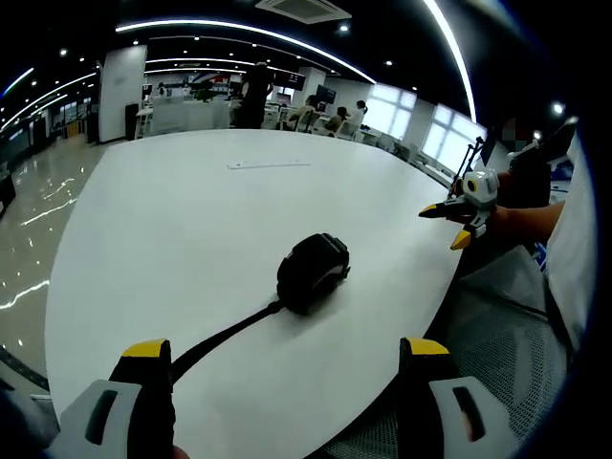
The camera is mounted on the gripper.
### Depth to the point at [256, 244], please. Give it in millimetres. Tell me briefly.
It's 314 mm away.

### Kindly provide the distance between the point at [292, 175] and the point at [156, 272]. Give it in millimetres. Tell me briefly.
Estimated: 449 mm.

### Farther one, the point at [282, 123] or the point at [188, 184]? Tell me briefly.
The point at [282, 123], by depth.

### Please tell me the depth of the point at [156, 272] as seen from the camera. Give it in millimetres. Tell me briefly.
Its depth is about 225 mm.

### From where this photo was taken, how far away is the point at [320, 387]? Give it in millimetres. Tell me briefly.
Roughly 170 mm from the viewpoint.

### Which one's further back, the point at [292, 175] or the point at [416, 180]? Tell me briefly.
The point at [416, 180] is deeper.

